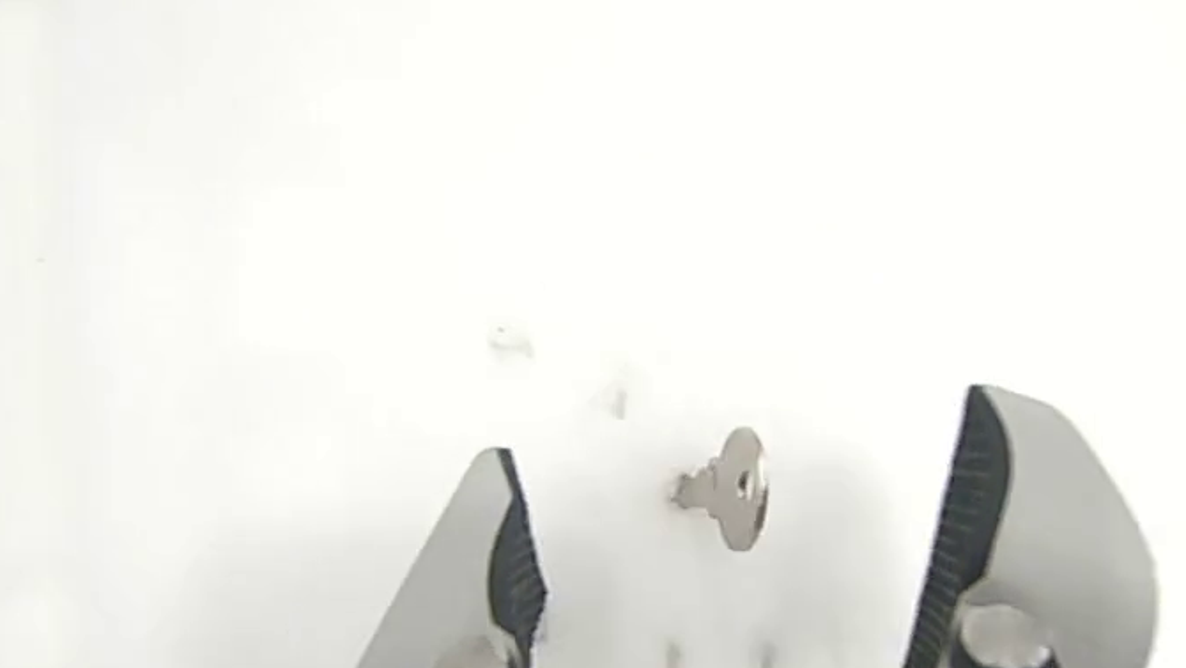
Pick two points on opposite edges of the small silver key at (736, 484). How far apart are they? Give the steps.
True size ≈ 1.6 cm
Edges: (710, 518), (764, 450)
Size in the image = sqrt((764 - 710)^2 + (518 - 450)^2) = 87 px
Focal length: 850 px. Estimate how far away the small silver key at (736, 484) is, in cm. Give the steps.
Distance = focal length * true size / size in the image = 850 * 1.6 / 87 = 15.6 cm
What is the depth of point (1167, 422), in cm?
17.5
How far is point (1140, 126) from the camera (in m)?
0.184
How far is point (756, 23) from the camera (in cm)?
17.4
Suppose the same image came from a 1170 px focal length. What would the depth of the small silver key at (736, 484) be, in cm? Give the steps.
Distance = focal length * true size / size in the image = 1170 * 1.6 / 87 = 21.5 cm
